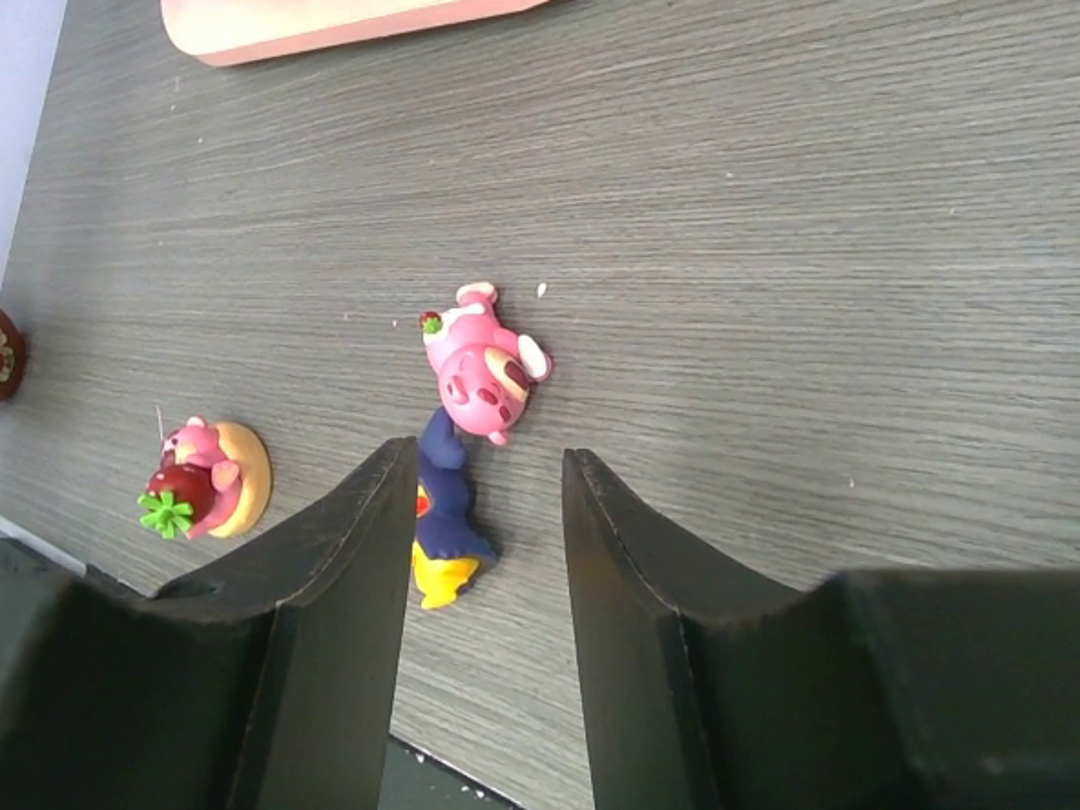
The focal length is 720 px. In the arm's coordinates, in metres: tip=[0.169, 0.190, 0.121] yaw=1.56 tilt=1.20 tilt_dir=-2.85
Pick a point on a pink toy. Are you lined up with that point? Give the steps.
Pink toy: at (486, 363)
Going straight down, the gripper lands at: (693, 495)
Error right in the image ≈ -0.064 m
Error up in the image ≈ 0.047 m
Image right, in the arm's axes = (cos(yaw), sin(yaw)) = (cos(1.56), sin(1.56)) = (0.011, 1.000)
Image up, in the arm's axes = (-sin(yaw), cos(yaw)) = (-1.000, 0.011)
Move = error right · image right + error up · image up = -0.064 · (0.011, 1.000) + 0.047 · (-1.000, 0.011) = (-0.048, -0.063) m
New position = tip + move = (0.169, 0.190) + (-0.048, -0.063) = (0.121, 0.127) m
Length of the move = √((-0.048)² + (-0.063)²) = 0.079 m
Lined up (within 0.02 m)? 0.079 ≥ 0.02, so no
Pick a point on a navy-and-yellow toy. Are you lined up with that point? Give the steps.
Navy-and-yellow toy: at (449, 553)
Going straight down, the gripper lands at: (693, 495)
Error right in the image ≈ -0.077 m
Error up in the image ≈ -0.020 m
Image right, in the arm's axes = (cos(yaw), sin(yaw)) = (cos(1.56), sin(1.56)) = (0.011, 1.000)
Image up, in the arm's axes = (-sin(yaw), cos(yaw)) = (-1.000, 0.011)
Move = error right · image right + error up · image up = -0.077 · (0.011, 1.000) + (-0.020) · (-1.000, 0.011) = (0.019, -0.077) m
New position = tip + move = (0.169, 0.190) + (0.019, -0.077) = (0.188, 0.113) m
Length of the move = √(0.019² + (-0.077)²) = 0.079 m
Lined up (within 0.02 m)? 0.079 ≥ 0.02, so no
